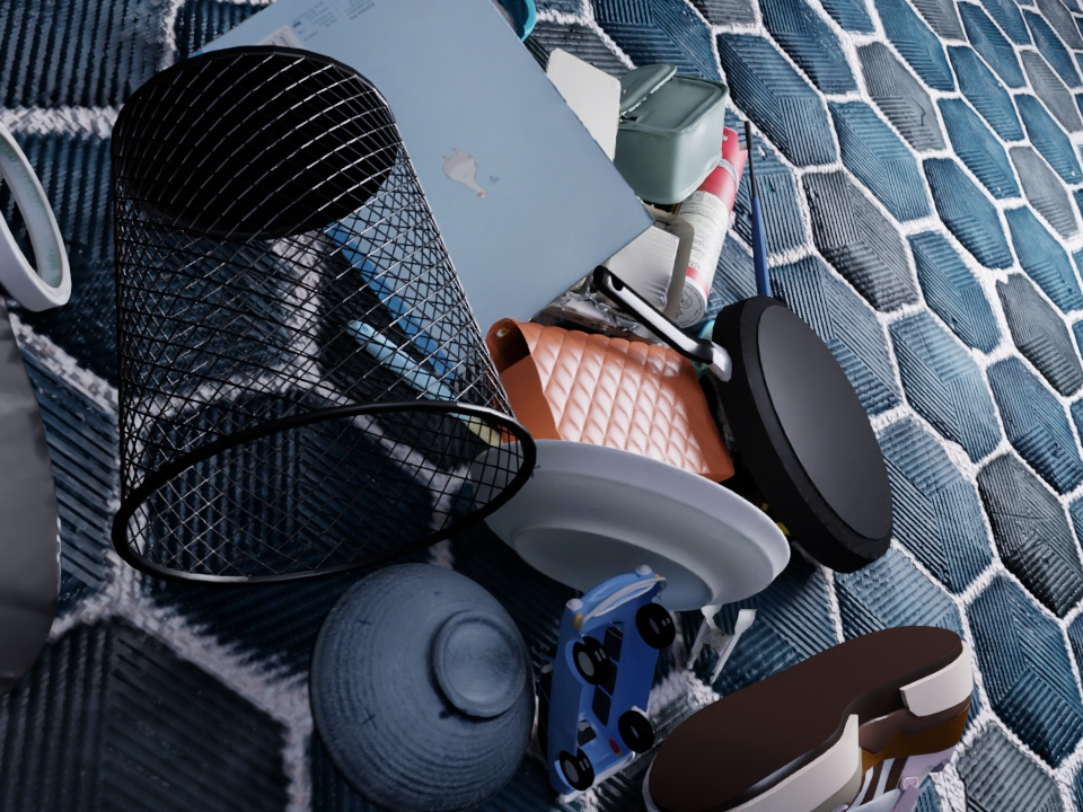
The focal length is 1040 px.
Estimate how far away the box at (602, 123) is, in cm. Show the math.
Endpoints: (572, 54), (641, 338)
Real span ~ 20.7 cm
Apparent span = sqrt((641 - 572)**2 + (338 - 54)**2) = 292 px
Depth = focal length * real span / apparent span = 1040 * 20.7 / 292 = 73.7 cm
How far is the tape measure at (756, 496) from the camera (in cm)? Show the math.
Endpoints: (732, 450), (791, 542)
Real span ~ 8.2 cm
Apparent span = sqrt((791 - 732)**2 + (542 - 450)**2) = 109 px
Depth = focal length * real span / apparent span = 1040 * 8.2 / 109 = 78.2 cm
